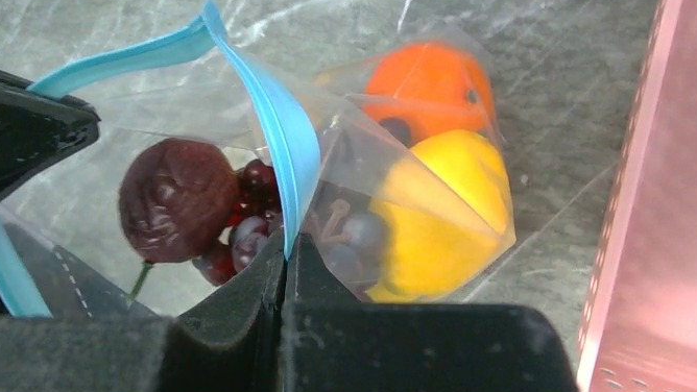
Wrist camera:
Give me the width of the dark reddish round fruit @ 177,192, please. ~51 millimetres
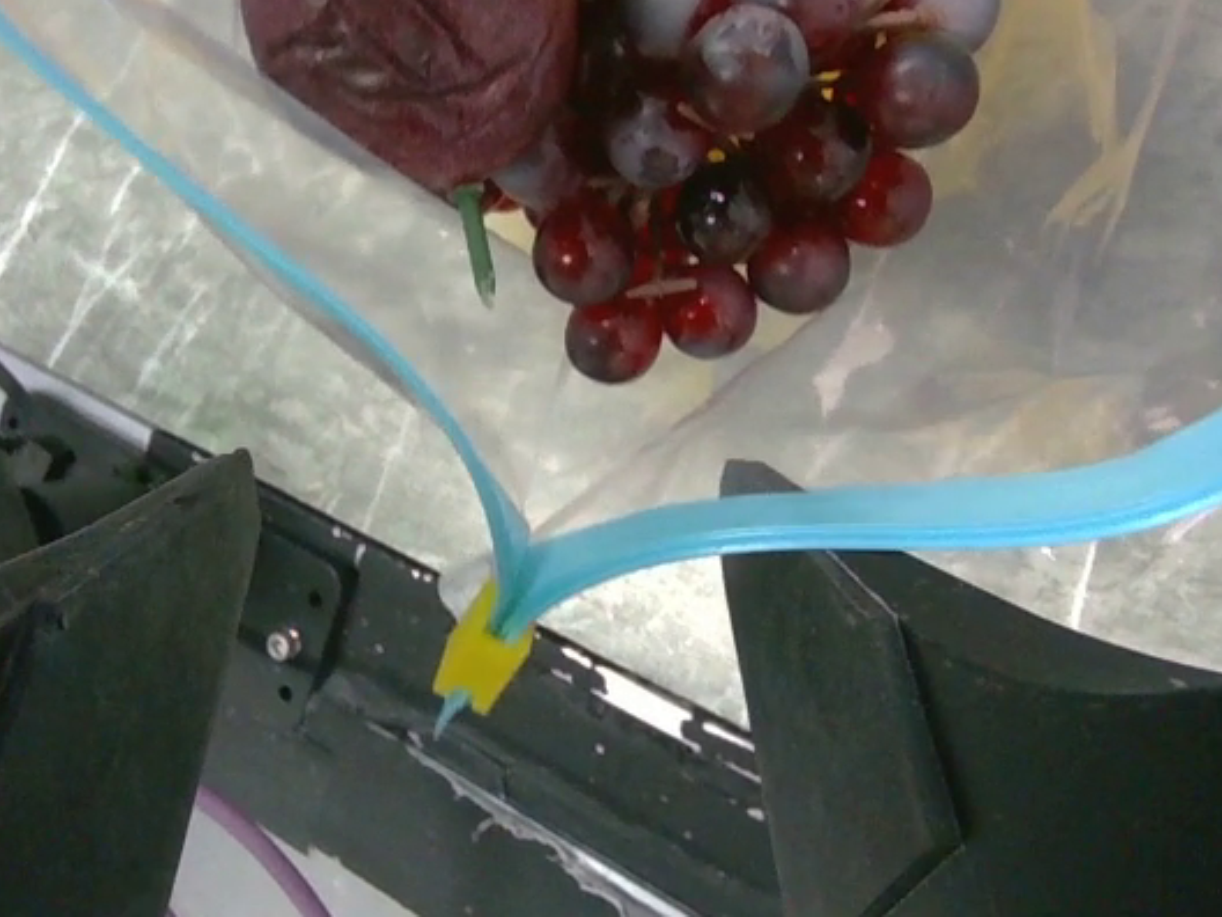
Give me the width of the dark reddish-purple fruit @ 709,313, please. ~18 millimetres
